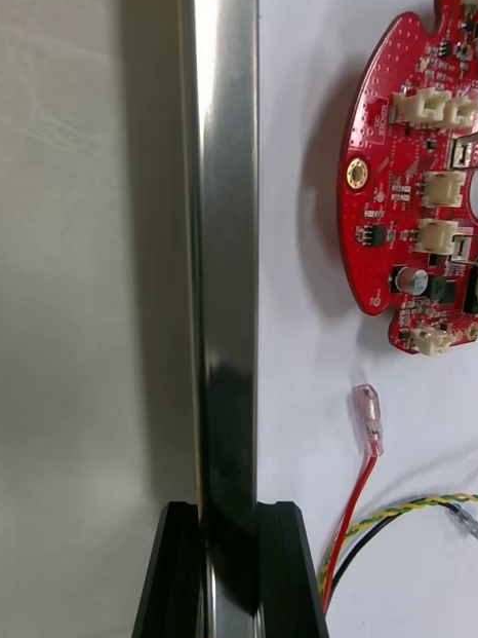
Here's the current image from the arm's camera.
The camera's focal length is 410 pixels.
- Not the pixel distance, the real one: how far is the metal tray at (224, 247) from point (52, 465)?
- Roughly 6.7 cm.
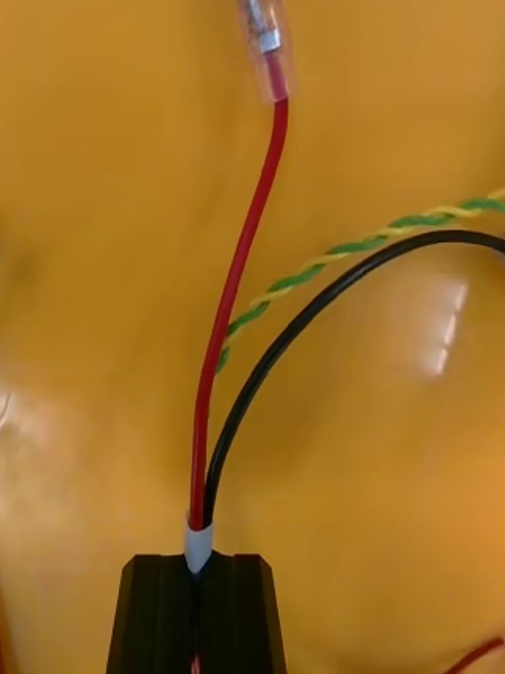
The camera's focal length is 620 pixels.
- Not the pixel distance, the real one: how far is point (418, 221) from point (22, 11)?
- Roughly 6.8 cm.
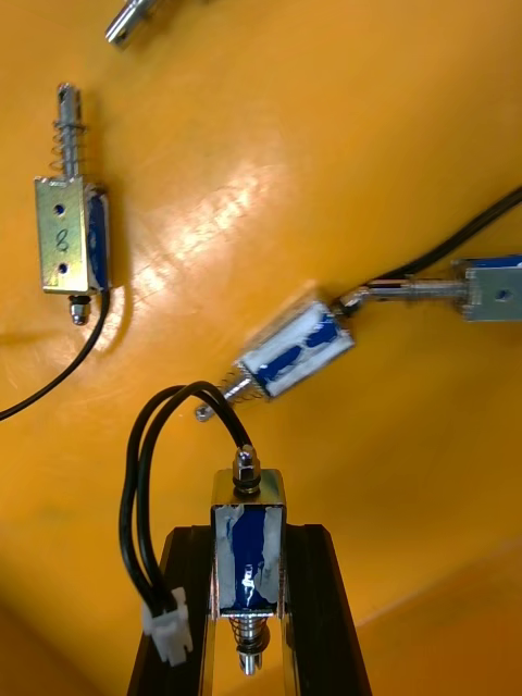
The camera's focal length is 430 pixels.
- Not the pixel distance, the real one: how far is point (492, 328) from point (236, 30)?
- Roughly 10.2 cm.
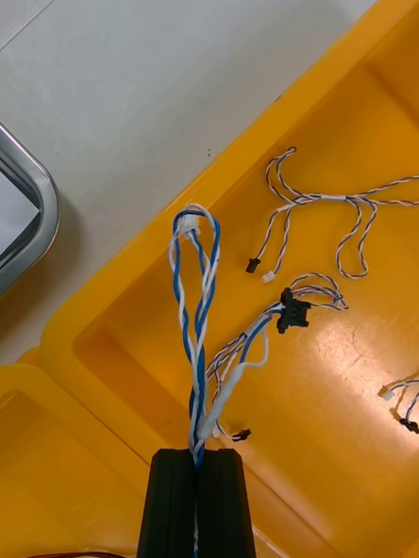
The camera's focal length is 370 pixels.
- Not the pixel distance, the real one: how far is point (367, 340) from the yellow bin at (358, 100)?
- Roughly 17.4 cm.
